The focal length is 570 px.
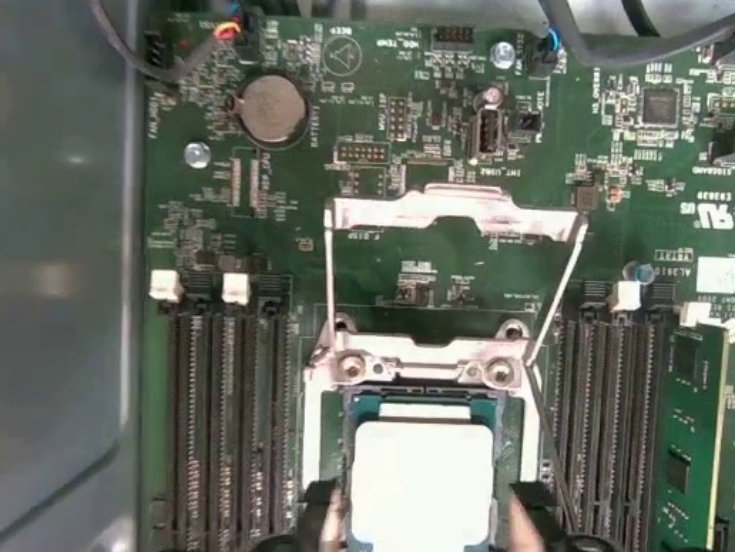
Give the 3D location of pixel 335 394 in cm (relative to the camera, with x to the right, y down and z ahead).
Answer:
(-1.0, 3.8, 18.2)

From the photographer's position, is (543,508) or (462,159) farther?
(462,159)

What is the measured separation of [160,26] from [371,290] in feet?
0.35

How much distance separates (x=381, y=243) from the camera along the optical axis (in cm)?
18.3

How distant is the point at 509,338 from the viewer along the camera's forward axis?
0.18 meters

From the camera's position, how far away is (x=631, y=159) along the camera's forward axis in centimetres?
18.0

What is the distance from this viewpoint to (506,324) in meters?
0.18

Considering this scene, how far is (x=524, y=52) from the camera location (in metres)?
0.18

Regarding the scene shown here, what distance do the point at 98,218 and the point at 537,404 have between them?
145 mm

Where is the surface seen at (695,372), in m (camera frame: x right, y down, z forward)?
(0.096, 0.028, 0.159)

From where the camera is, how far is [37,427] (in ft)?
0.44

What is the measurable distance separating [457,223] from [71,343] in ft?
0.38

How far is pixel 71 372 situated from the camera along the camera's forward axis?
15.0cm

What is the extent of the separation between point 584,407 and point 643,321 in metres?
0.03

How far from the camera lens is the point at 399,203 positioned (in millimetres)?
130

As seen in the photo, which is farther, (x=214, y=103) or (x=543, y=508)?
(x=214, y=103)

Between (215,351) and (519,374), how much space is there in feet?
0.32

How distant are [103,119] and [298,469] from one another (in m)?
0.12

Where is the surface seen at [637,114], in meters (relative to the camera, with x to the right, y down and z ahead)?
(0.088, -0.053, 0.180)

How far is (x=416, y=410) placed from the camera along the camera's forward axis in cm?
17.7

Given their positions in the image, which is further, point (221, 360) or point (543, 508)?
point (221, 360)
